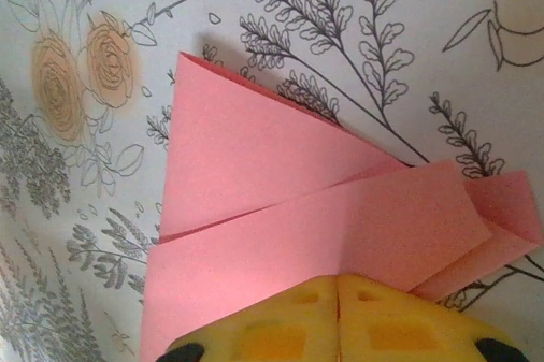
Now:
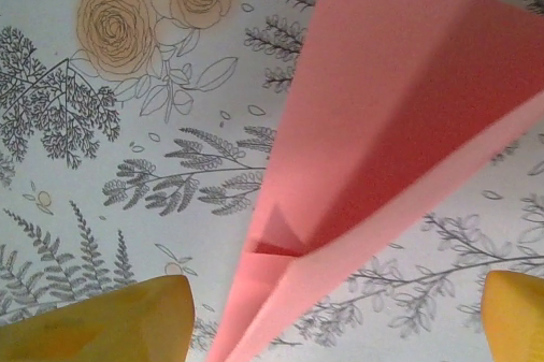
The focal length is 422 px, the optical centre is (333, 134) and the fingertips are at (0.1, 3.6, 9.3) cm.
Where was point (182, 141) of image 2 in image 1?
[111, 221]
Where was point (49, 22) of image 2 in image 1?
[17, 75]
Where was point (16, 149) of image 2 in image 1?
[14, 189]
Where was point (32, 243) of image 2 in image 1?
[33, 273]
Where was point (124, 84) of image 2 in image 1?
[68, 150]
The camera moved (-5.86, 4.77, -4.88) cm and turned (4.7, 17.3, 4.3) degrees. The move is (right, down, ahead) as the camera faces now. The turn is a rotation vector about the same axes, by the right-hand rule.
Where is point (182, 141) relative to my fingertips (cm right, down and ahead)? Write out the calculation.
In image 1: (111, 221)
Lens distortion: small
With the camera's turn undone = (111, 221) rotated by (-4.7, -17.3, -4.3) degrees = (-88, 312)
Parallax in x = -88 − 182 = -270 px
Pixels from centre = -88 − 333 = -421 px
Depth = (focal length × move right − pixels from centre × move ahead) / parallax = (422 × (-5.86) − (-421) × (-4.88)) / (-270) = (-2472.92 − 2054.48) / (-270) = -4527.4 / (-270) = 16.8 cm
Right of the camera = (x − centre x) × depth / focal length = (182 − 333) × 16.8 / 422 = -6.0 cm
Down from the camera = (y − centre y) × depth / focal length = (141 − 134) × 16.8 / 422 = 0.3 cm
Offset = (right, down, depth) − fingertips = (-6.0, 0.3, 16.8) − (0.1, 3.6, 9.3) = (-6.1, -3.3, 7.5) cm
Between the fingers? no
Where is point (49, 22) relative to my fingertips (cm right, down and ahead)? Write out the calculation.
In image 1: (17, 75)
Lens distortion: small
With the camera's turn undone = (17, 75) rotated by (-4.7, -17.3, -4.3) degrees = (-251, 133)
Parallax in x = -251 − 49 = -300 px
Pixels from centre = -251 − 333 = -584 px
Depth = (focal length × move right − pixels from centre × move ahead) / parallax = (422 × (-5.86) − (-584) × (-4.88)) / (-300) = (-2472.92 − 2849.92) / (-300) = -5322.84 / (-300) = 17.7 cm
Right of the camera ≈ -12.1 cm
Down from the camera ≈ -4.8 cm
Offset = (right, down, depth) − fingertips = (-12.1, -4.8, 17.7) − (0.1, 3.6, 9.3) = (-12.2, -8.4, 8.4) cm
Between the fingers? no
